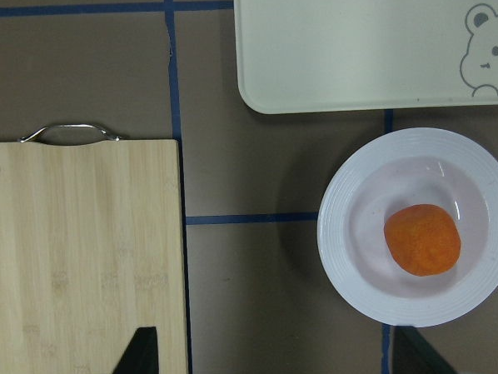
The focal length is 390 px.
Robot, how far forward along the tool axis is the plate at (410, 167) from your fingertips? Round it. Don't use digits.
twenty-eight centimetres

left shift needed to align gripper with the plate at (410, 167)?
no

